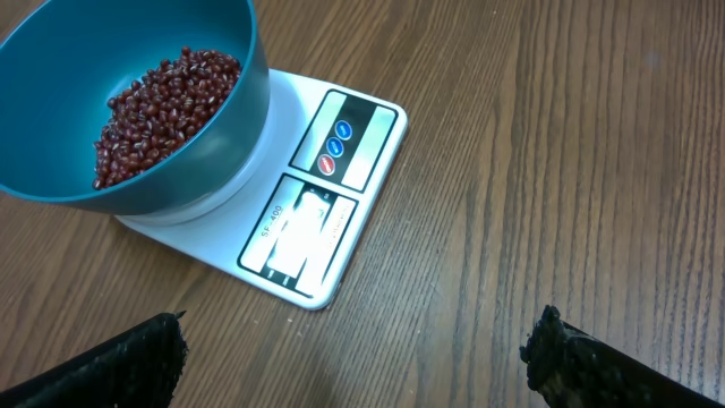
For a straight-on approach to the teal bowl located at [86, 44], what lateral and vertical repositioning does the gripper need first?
left by 190 mm and up by 61 mm
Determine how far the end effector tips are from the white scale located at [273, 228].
~153 mm
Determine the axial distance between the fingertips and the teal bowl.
~202 mm
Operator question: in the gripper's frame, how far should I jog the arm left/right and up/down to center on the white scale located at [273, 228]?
left by 58 mm and down by 45 mm
